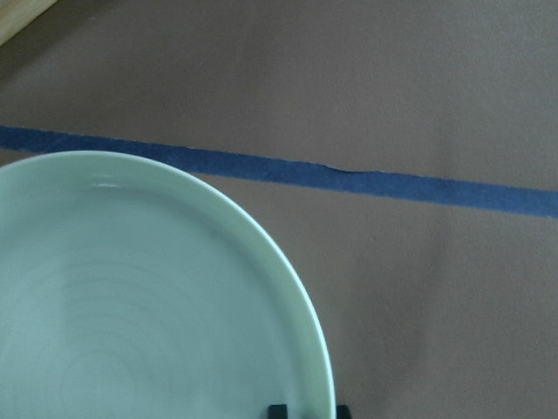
Looking at this photo, what's the depth of the rack at (18, 18)?
approximately 6.9 in
Need depth of the spot at pixel (394, 94) from the camera.
approximately 6.3 in
Does the gap between the lens and the spot at pixel (200, 216) exceed 3 in? Reply YES or NO.
YES
Please give distance of the spot at pixel (105, 63) from the spot at pixel (394, 94).
approximately 4.8 in
Depth reading at the spot at pixel (507, 128)?
approximately 6.1 in
Depth of the spot at pixel (353, 44) from the viewer?
approximately 6.4 in
For this image, determine the depth of the spot at pixel (287, 295).
approximately 6.1 in
